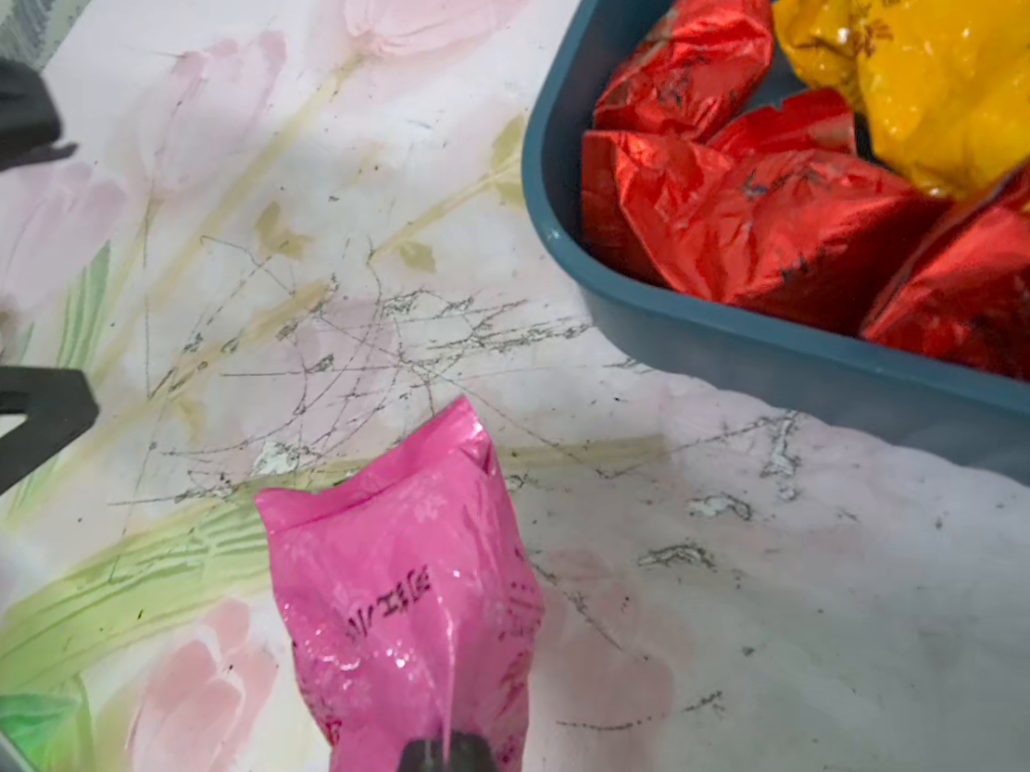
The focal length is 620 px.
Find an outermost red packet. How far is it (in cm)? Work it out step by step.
Position in the image: (678, 90)
Endpoints: (661, 17), (754, 90)
Size in pixels = √((754 - 661)² + (90 - 17)²) = 118 px
Physical size ≈ 3.6 cm
Distance = focal length · physical size / size in pixels = 620 · 3.6 / 118 = 18.9 cm
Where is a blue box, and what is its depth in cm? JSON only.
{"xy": [968, 406], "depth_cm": 12.5}
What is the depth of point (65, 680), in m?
0.24
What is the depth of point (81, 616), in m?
0.25
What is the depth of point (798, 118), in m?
0.17
